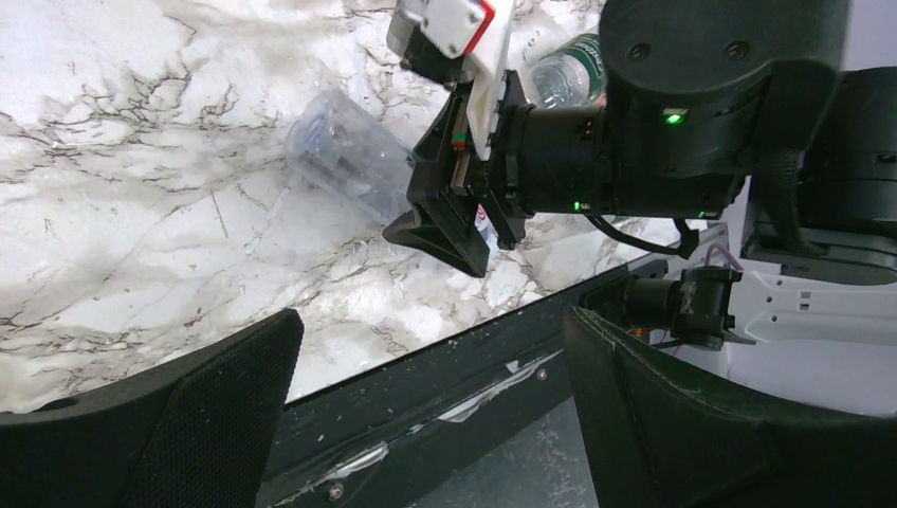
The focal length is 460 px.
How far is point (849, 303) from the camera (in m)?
0.386
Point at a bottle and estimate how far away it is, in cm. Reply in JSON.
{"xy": [347, 153], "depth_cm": 34.3}
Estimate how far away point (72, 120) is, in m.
0.244
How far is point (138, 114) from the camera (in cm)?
26.3
